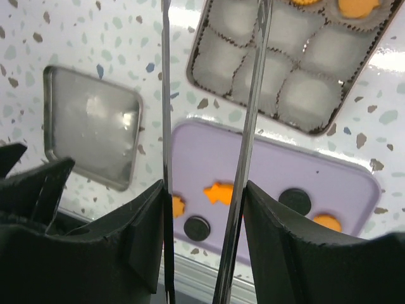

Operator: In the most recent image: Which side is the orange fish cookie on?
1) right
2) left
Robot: 1) right
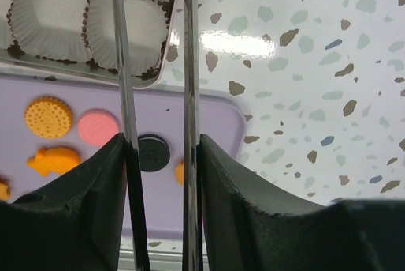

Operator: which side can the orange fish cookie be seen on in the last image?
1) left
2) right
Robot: 1) left
